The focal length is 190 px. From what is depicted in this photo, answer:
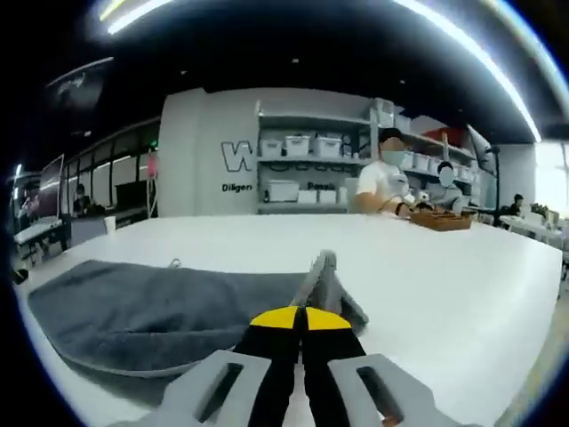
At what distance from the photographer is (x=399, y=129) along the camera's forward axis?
2.279m

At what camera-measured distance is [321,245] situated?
57.1 cm

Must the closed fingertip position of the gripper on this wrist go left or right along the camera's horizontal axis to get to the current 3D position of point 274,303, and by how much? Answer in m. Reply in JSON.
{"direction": "left", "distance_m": 0.043}

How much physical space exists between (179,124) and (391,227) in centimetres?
309.3

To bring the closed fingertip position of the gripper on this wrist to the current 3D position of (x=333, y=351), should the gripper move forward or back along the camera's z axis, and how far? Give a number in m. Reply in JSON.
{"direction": "back", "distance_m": 0.059}

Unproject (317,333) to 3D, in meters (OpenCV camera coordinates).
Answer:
(0.011, 0.056, 0.082)

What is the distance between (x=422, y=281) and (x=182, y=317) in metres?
0.437

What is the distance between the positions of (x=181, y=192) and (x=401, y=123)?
3535 millimetres

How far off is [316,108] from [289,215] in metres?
2.366

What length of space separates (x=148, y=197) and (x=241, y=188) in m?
1.538

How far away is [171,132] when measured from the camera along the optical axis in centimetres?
222.8

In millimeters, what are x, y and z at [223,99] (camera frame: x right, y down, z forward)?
(-1153, -1970, 2409)

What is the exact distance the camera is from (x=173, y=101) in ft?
6.961

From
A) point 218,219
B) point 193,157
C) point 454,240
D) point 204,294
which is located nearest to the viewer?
point 204,294

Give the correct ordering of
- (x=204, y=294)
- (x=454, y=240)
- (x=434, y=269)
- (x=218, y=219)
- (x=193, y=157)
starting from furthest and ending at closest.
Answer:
(x=193, y=157), (x=218, y=219), (x=454, y=240), (x=434, y=269), (x=204, y=294)

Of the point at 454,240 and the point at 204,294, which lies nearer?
the point at 204,294

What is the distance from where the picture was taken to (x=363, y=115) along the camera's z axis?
8.992 ft

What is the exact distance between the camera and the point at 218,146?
2.555 m

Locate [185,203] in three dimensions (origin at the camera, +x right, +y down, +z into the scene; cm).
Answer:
(-167.0, -27.2, 251.0)

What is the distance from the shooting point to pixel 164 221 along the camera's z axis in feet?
3.059

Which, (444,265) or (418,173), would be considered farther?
(418,173)

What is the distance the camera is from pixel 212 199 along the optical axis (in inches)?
105.59

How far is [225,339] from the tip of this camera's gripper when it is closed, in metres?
0.143

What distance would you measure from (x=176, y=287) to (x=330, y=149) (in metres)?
2.229

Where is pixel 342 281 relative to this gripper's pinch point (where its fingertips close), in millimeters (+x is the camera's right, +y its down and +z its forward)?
(82, 63, 219)

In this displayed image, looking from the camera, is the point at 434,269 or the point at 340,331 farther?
the point at 434,269

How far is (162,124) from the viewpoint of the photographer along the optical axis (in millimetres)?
2154
